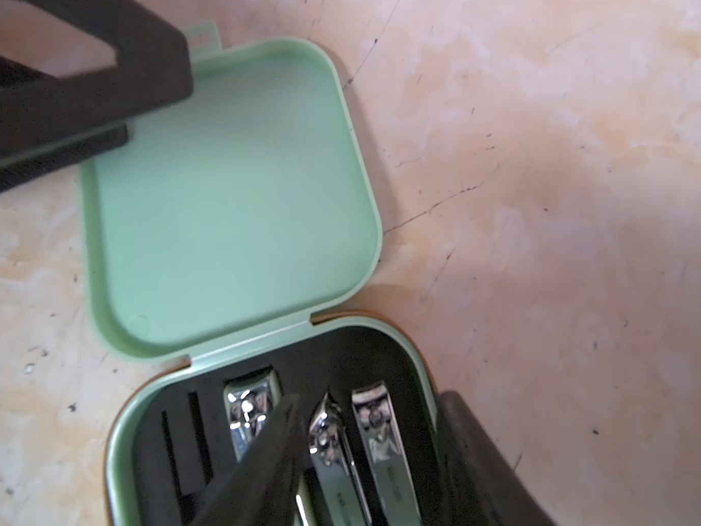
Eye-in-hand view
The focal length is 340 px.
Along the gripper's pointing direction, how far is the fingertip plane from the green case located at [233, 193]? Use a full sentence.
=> The axial distance from the jaws to the green case located at [233, 193] is 7.0 cm.
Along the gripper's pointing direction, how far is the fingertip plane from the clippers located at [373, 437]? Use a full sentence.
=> The axial distance from the jaws to the clippers located at [373, 437] is 1.5 cm.
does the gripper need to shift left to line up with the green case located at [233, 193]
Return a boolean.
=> true
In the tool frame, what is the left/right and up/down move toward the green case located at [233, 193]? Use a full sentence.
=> It's 5.4 cm left and 3.7 cm up in the gripper's frame.
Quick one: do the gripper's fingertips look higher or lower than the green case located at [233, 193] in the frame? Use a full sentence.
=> In the frame, the gripper's fingertips appear lower than the green case located at [233, 193].
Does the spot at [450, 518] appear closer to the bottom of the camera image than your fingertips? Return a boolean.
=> True.
